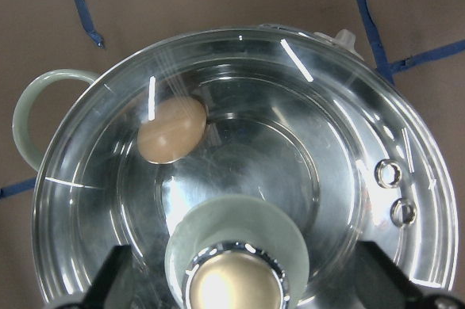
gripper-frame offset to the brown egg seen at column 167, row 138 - left by 1.8 inches / up by 1.3 inches / forward by 4.5 inches
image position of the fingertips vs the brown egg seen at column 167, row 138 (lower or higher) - lower
